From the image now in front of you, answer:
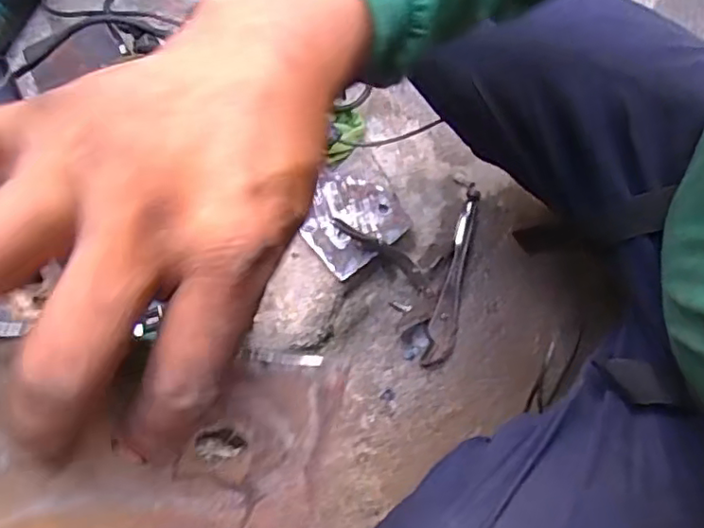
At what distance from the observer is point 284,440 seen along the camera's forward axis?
0.712 feet

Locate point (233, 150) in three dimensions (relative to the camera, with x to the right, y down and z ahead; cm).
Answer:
(-3.3, -3.1, 16.9)

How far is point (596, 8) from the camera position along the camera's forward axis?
1.652 ft

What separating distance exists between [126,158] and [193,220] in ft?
0.077

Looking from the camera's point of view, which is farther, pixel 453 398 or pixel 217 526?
pixel 453 398

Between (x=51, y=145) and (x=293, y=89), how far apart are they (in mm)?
75

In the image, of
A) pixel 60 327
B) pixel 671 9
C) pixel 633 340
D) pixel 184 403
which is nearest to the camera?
pixel 60 327

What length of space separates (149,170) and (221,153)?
21 mm

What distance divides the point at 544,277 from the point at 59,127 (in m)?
0.689

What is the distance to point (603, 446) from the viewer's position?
409 millimetres

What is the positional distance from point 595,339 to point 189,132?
68.9 centimetres

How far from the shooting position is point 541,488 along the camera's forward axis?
381 mm

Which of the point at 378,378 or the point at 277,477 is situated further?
the point at 378,378

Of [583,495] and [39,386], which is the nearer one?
[39,386]

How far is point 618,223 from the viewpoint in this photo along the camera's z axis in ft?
1.636

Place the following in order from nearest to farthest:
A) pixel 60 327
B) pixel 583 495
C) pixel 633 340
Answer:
pixel 60 327 → pixel 583 495 → pixel 633 340

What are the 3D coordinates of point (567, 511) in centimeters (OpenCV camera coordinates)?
(13.1, 15.0, 36.9)

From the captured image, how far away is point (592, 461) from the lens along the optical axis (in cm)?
39.8

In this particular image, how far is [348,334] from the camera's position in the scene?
29.46 inches

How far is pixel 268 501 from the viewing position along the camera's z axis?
223 millimetres

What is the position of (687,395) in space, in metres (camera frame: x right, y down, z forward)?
(0.241, 0.094, 0.437)

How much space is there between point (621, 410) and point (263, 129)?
366mm

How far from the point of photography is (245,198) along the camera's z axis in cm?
16.3
